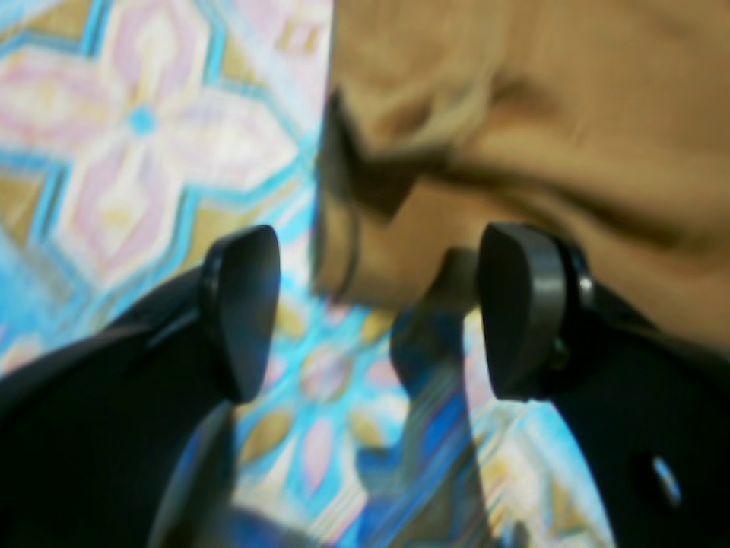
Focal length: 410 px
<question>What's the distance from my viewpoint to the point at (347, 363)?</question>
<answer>Approximately 129 mm.</answer>
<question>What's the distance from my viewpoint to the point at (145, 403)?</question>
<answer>Approximately 71 mm.</answer>
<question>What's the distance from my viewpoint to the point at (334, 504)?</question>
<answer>Approximately 120 mm.</answer>
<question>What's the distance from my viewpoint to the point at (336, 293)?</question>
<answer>Approximately 131 mm.</answer>
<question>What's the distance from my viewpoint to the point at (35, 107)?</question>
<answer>Approximately 123 mm.</answer>
